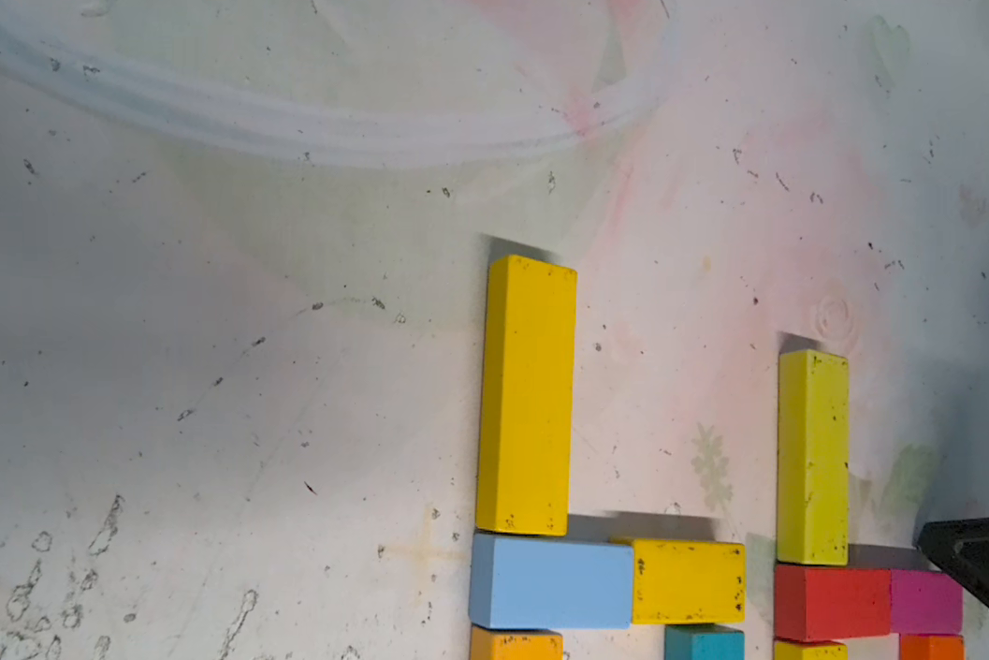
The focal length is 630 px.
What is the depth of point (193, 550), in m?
0.184
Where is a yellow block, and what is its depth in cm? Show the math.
Position in the image: (531, 292)
Endpoints: (520, 533), (534, 261)
Size in the image = sqrt((534 - 520)^2 + (533 - 261)^2) = 272 px
Real size: about 8.8 cm
Depth = focal length * real size / size in the image = 630 * 8.8 / 272 = 20.4 cm
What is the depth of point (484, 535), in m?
0.216
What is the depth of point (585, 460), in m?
0.242
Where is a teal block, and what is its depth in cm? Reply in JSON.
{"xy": [706, 652], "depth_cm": 24.6}
